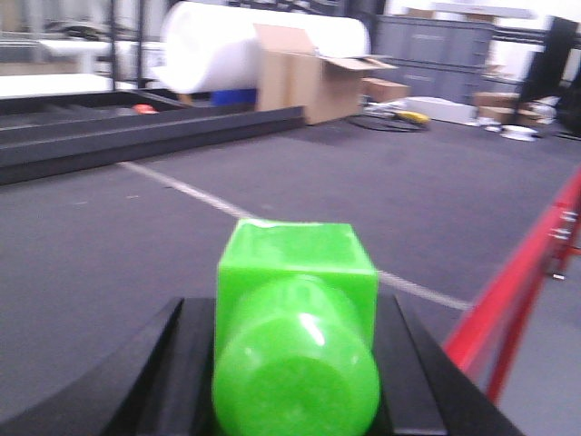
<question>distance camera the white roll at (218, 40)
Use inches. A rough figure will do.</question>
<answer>around 67 in</answer>
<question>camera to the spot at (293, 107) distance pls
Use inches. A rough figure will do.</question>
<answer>around 63 in</answer>
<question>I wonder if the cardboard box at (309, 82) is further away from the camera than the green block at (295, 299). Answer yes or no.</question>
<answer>yes</answer>
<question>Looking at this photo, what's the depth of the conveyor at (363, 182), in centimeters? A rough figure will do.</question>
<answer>around 115 cm</answer>
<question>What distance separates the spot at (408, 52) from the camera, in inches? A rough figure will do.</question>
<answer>around 99 in</answer>
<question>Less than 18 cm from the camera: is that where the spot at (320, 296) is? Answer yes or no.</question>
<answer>yes</answer>
